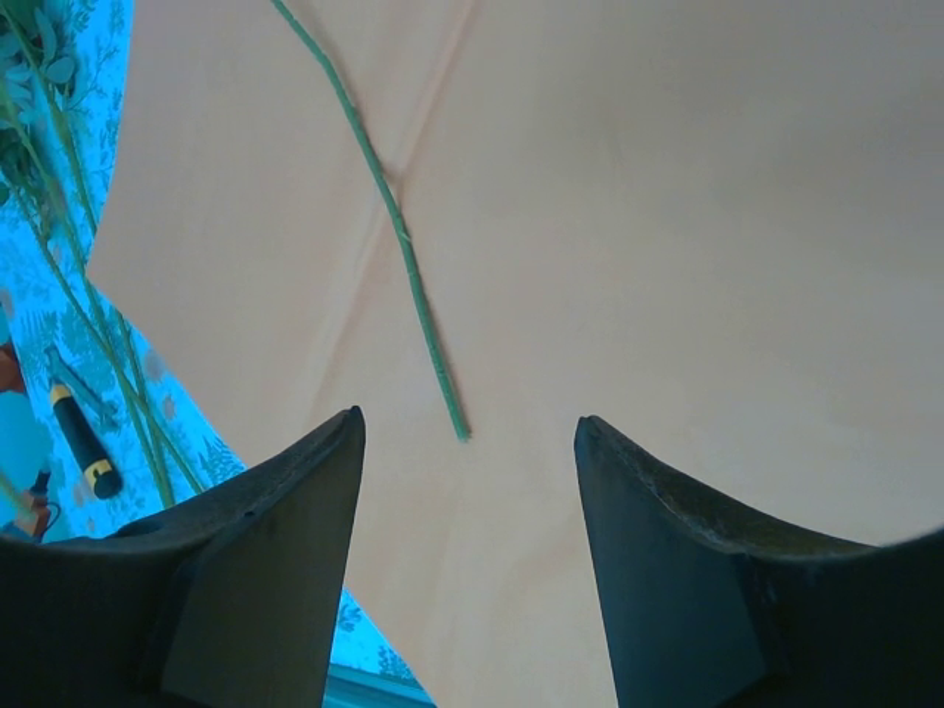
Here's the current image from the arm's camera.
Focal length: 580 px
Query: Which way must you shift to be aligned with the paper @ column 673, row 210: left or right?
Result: right
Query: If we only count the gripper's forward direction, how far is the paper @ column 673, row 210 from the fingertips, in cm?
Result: 10.8 centimeters
